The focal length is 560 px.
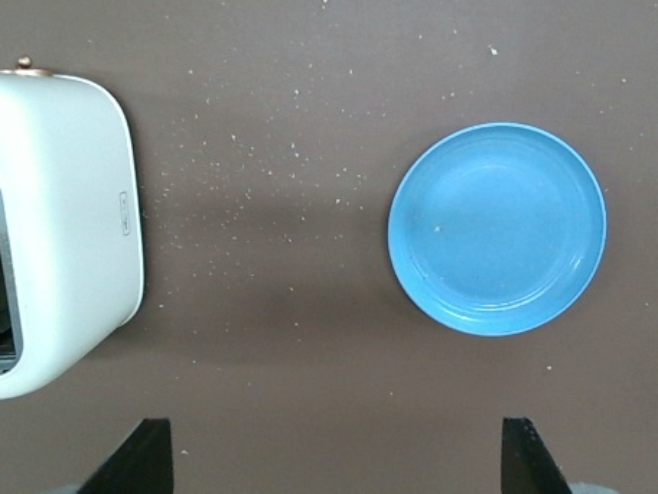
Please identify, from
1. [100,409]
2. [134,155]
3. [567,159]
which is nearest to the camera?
[567,159]

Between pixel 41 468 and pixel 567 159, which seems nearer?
pixel 567 159

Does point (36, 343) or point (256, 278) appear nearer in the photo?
point (36, 343)

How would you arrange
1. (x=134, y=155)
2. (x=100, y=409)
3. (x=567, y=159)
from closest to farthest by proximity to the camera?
(x=567, y=159) → (x=134, y=155) → (x=100, y=409)

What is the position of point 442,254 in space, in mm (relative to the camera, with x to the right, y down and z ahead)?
(106, 7, 519)

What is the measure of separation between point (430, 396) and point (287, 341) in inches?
6.05

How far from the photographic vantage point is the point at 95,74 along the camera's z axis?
19.77 inches

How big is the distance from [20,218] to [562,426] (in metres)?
0.518

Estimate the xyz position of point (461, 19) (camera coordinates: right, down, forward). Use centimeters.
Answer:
(11.6, -19.9, 47.2)

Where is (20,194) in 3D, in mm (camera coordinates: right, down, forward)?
(-194, -34, 366)

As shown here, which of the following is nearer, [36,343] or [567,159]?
[36,343]

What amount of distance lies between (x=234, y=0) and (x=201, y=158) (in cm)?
14.1

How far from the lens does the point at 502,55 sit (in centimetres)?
47.8

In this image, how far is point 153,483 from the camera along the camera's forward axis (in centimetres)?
14.6

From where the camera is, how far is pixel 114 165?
470 millimetres

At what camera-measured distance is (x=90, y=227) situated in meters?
0.428

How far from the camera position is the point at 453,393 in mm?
561

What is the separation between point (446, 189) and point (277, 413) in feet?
0.921

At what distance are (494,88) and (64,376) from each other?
1.634ft

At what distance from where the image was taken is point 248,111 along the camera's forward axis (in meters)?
0.503

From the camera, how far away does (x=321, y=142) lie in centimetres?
50.6

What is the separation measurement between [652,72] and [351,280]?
1.102 feet

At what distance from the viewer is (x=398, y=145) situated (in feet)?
1.650
